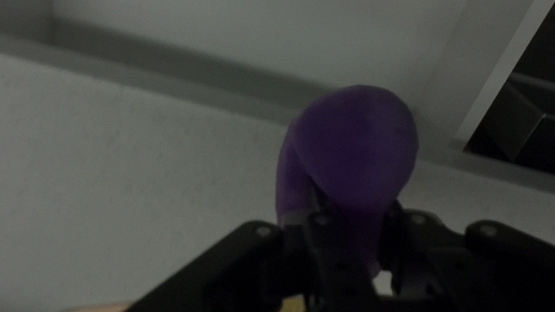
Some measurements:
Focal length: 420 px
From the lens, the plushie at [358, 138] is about 136 mm away.
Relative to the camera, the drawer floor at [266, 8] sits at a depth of 376 mm.
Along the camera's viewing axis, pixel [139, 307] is 91 mm out.
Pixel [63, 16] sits 391 mm from the camera.
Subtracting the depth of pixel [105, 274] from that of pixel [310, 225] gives -228 mm.
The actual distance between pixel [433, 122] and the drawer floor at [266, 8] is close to 183 mm.
